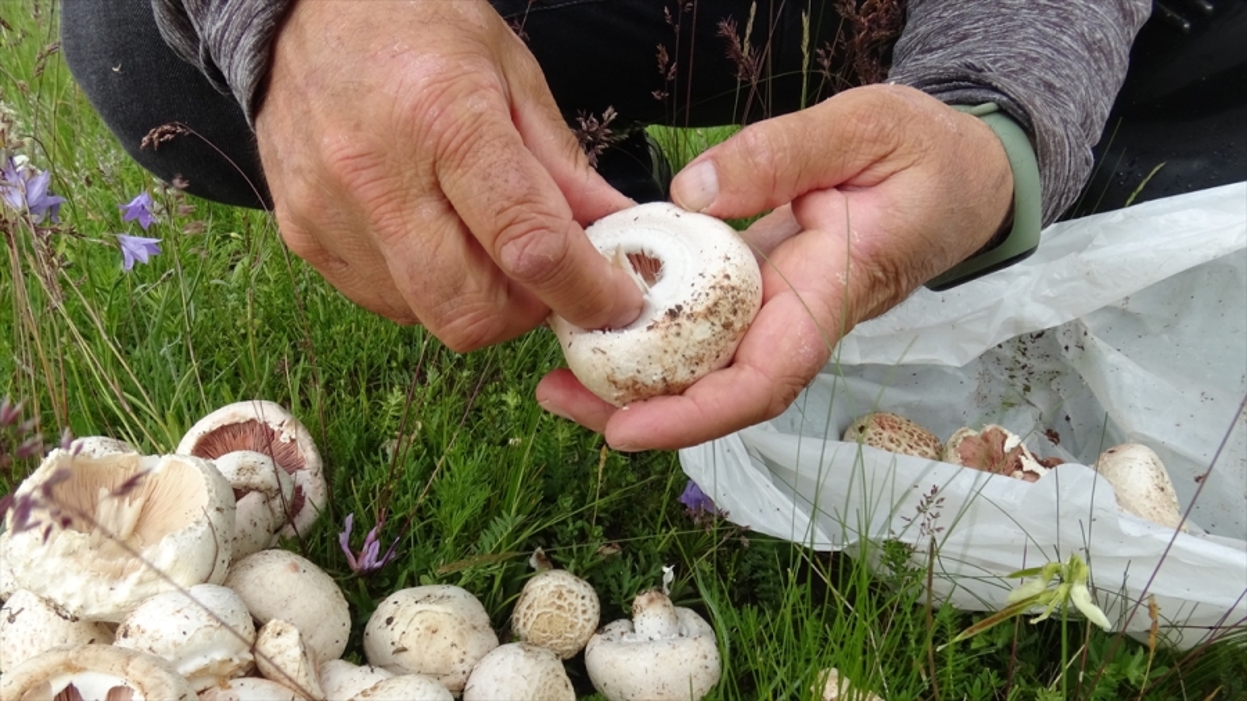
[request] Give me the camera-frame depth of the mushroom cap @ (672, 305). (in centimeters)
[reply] around 33.8 cm
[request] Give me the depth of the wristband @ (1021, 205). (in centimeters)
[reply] around 37.6 cm
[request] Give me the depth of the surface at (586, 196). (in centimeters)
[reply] around 35.4 cm
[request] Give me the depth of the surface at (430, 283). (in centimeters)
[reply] around 31.8 cm
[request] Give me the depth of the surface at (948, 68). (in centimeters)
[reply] around 38.2 cm
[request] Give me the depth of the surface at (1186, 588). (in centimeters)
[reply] around 38.7 cm
